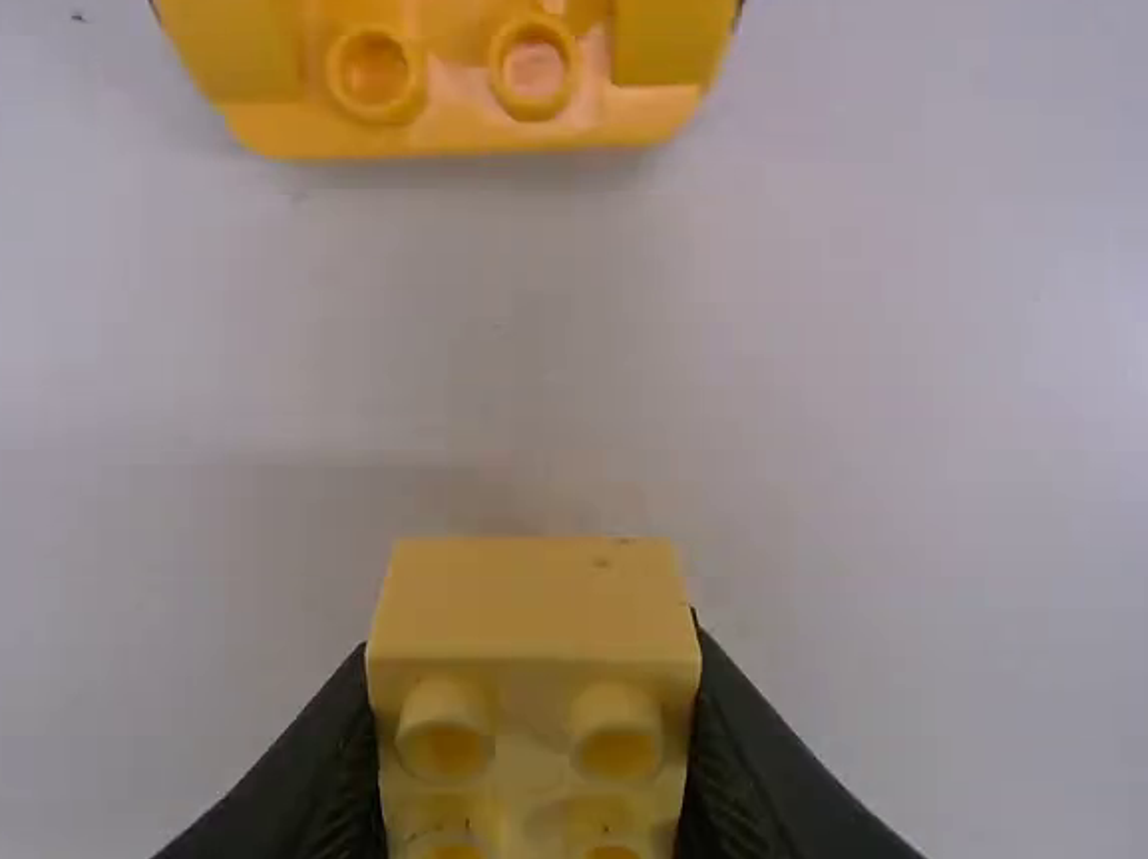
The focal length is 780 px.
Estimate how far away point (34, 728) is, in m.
0.12
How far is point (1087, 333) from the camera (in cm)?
10.4
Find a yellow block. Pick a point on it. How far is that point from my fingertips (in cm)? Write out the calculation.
Where the fingertips would meet: pixel (532, 675), depth ≈ 9.5 cm
Yellow block: pixel (345, 32), depth ≈ 7.7 cm
Ahead = object depth - fingertip depth = 7.7 - 9.5 = -1.8 cm
Right of the fingertips ≈ -1.9 cm
Down from the fingertips ≈ -7.0 cm
Total distance = sqrt(ahead^2 + right^2 + down^2) = sqrt((-1.8)^2 + (-1.9)^2 + (-7.0)^2) = 7.5 cm
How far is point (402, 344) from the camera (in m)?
0.11
